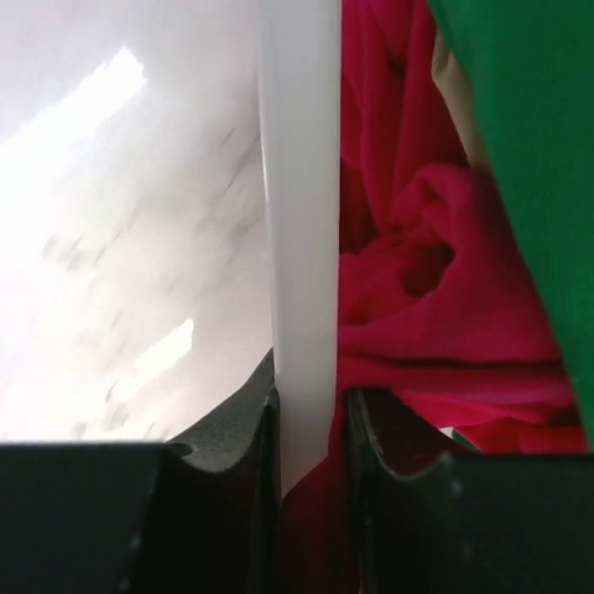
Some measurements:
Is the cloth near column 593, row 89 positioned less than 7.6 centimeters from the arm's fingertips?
No

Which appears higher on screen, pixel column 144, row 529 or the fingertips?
The fingertips

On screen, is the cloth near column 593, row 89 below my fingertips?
No

